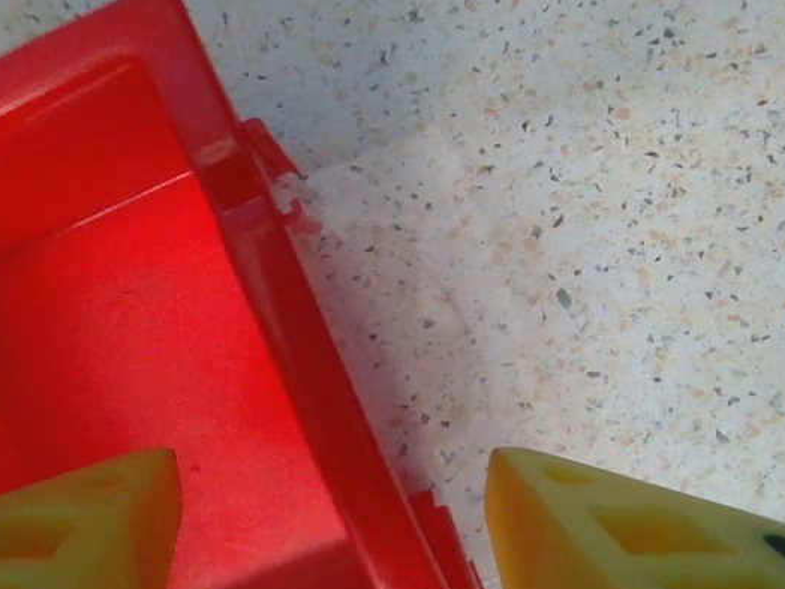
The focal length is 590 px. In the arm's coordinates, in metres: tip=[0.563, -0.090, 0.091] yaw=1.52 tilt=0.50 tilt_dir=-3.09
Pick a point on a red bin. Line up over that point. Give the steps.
Red bin: pixel (68, 282)
Spot straight below the gripper: (331, 475)
Gap right in the image: about -0.081 m
Gap up in the image: about 0.031 m
Image right, in the arm's axes = (cos(yaw), sin(yaw)) = (cos(1.52), sin(1.52)) = (0.051, 0.999)
Image up, in the arm's axes = (-sin(yaw), cos(yaw)) = (-0.999, 0.051)
Move = gap right * image right + gap up * image up = -0.081 * (0.051, 0.999) + 0.031 * (-0.999, 0.051) = (-0.035, -0.079) m
New position = tip + move = (0.563, -0.090) + (-0.035, -0.079) = (0.528, -0.169) m
Distance to move = sqrt((-0.035)^2 + (-0.079)^2) = 0.086 m
Lined up before the move (within 0.02 m)? 0.086 >= 0.02, so no
